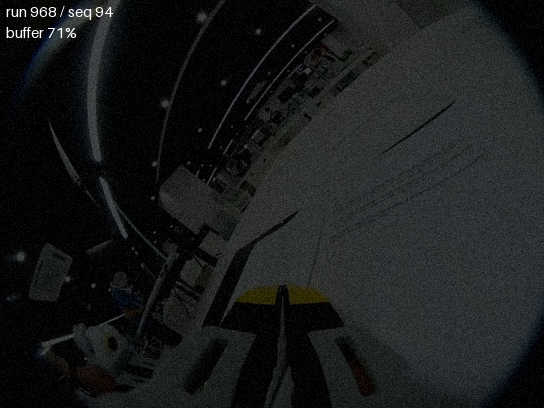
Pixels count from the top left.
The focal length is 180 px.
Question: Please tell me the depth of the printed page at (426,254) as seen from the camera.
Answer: 0.071 m

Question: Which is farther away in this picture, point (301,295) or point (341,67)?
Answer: Point (341,67)

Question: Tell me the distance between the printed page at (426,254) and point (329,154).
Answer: 0.294 m

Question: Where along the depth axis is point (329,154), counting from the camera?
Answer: 0.333 m

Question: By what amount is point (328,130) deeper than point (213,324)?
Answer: 0.199 m

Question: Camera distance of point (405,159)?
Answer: 0.128 m

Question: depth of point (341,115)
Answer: 0.437 m

